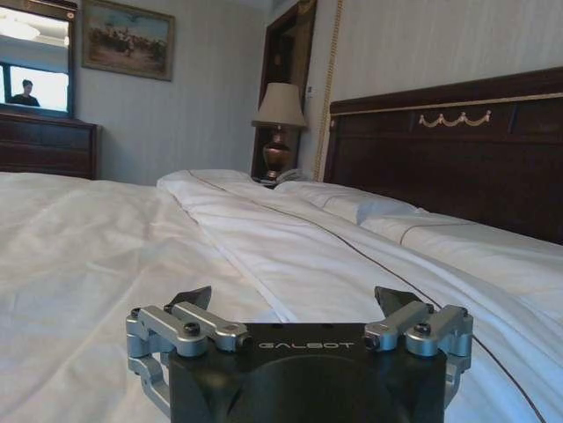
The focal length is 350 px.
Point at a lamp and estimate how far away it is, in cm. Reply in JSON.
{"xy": [280, 114], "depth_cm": 248.5}
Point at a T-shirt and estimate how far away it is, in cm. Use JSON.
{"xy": [18, 99], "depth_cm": 302.5}
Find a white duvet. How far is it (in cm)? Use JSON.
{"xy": [92, 250], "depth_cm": 69.4}
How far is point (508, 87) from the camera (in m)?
1.19
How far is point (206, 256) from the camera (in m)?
0.75
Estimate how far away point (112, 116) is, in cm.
334.4
